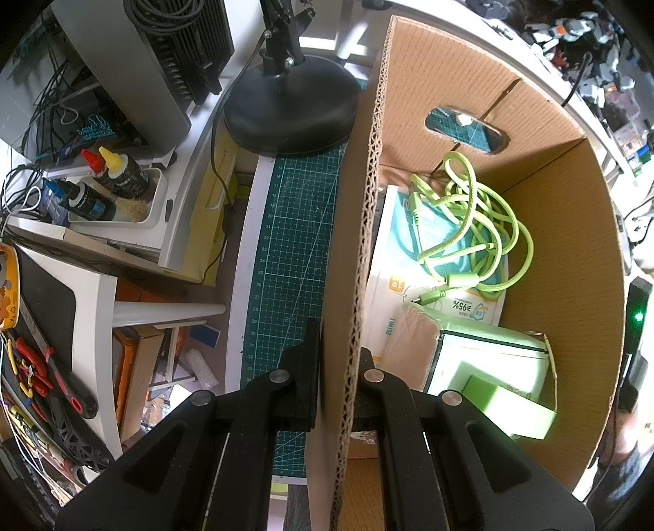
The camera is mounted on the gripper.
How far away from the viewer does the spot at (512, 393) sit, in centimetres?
9.9 cm from the camera.
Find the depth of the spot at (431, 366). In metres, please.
Looks like 0.124 m.
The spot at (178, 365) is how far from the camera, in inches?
35.1 in from the camera.
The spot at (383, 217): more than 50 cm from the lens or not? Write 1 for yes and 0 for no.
0
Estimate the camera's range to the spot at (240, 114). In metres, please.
0.220 m, roughly.
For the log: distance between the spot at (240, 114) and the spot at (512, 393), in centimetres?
Roughly 33.0 cm in a straight line.
